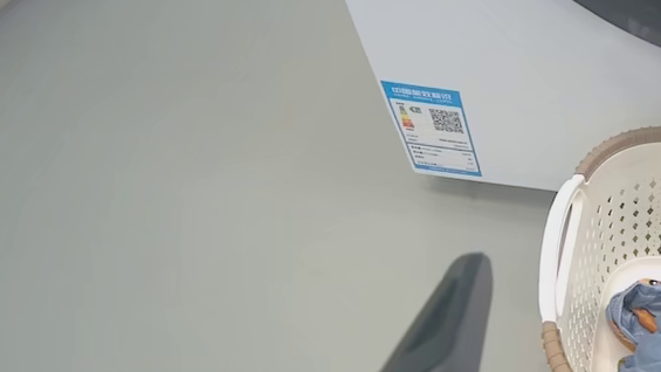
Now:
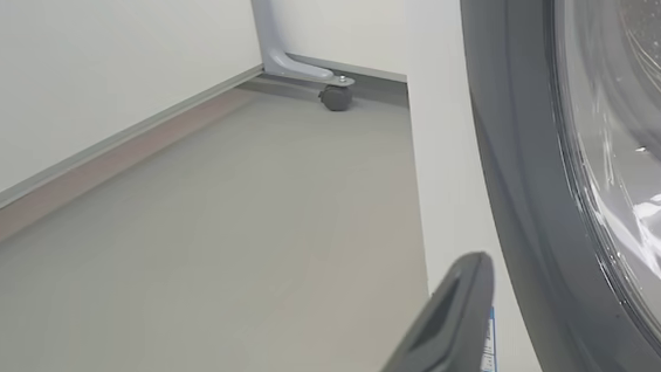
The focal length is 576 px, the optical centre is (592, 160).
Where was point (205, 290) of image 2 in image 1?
[135, 111]
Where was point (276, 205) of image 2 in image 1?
[203, 5]
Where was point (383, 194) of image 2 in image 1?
out of view
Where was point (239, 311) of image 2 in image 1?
[178, 130]
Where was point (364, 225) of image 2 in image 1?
[309, 16]
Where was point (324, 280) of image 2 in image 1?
[271, 84]
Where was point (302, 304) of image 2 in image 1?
[249, 115]
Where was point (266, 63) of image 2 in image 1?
out of view
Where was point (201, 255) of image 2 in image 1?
[125, 72]
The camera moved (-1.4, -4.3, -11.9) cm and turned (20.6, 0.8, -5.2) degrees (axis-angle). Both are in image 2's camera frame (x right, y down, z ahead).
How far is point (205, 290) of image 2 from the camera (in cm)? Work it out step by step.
Same point in image 1: (135, 111)
Lens distortion: too large to triangulate
Depth by eye ≈ 66.7 cm
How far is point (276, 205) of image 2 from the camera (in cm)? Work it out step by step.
Same point in image 1: (203, 5)
Lens distortion: too large to triangulate
Depth by eye ≈ 81.9 cm
